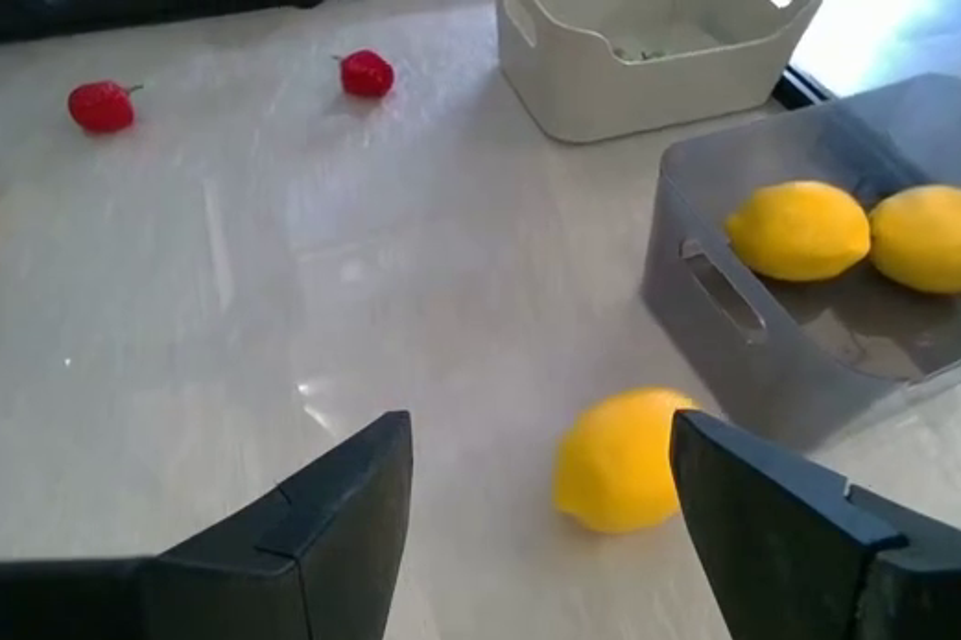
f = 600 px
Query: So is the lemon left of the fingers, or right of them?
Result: right
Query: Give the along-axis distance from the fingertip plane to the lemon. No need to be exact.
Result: 0.09 m
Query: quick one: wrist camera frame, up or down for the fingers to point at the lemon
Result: down
